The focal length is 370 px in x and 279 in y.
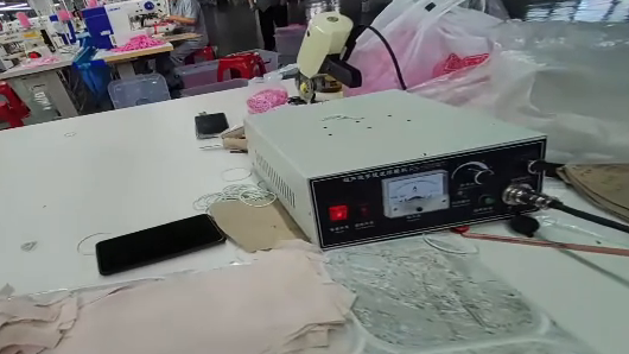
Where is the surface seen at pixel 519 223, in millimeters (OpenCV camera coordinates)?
(216, 71, 526)

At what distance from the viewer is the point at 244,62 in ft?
12.747

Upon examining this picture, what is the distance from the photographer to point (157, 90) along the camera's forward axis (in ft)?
10.002

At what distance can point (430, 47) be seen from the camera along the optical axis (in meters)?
0.877

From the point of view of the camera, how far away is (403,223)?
0.472 metres

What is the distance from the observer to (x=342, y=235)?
449 mm

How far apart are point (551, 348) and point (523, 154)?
10.08 inches

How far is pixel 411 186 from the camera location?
45.9cm

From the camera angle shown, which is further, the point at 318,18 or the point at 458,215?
the point at 318,18

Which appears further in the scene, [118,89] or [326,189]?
[118,89]

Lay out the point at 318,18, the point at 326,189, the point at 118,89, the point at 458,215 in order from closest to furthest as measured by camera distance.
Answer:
1. the point at 326,189
2. the point at 458,215
3. the point at 318,18
4. the point at 118,89

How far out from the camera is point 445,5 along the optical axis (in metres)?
0.872

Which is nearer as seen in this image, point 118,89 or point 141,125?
point 141,125

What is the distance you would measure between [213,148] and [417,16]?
538 millimetres

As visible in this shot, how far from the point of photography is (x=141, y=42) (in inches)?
109.26

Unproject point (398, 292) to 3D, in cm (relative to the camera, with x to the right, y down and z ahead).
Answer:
(7.3, 14.8, 40.1)

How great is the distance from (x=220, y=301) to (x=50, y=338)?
170mm

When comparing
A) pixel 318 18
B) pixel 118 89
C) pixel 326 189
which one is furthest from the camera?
pixel 118 89

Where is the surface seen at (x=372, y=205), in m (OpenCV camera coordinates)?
(0.056, 0.042, 0.450)

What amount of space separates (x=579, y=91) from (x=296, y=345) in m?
0.640

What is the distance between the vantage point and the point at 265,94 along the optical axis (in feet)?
3.112

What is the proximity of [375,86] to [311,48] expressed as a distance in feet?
0.582

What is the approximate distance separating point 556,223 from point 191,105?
2.593ft
